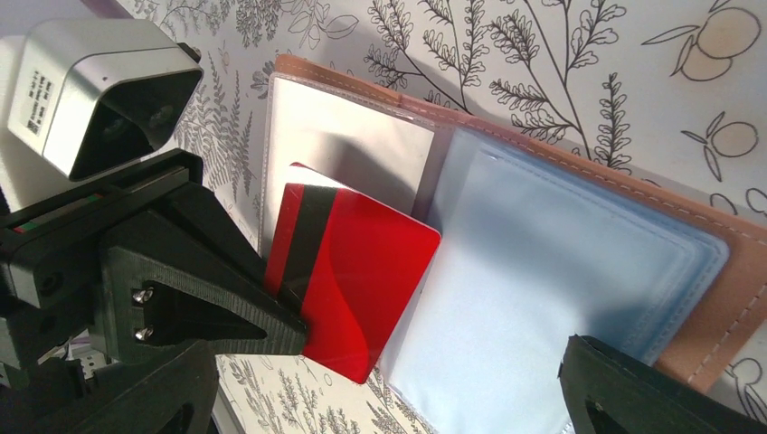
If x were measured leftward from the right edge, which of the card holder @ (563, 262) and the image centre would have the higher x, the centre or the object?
The centre.
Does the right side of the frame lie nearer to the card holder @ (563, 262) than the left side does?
Yes.
